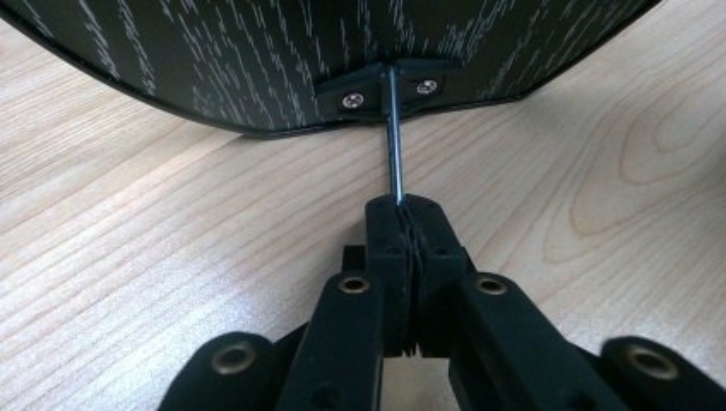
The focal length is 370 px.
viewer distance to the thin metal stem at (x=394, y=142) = 10 cm.
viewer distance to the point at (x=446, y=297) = 7 cm.
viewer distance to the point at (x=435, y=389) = 9 cm.
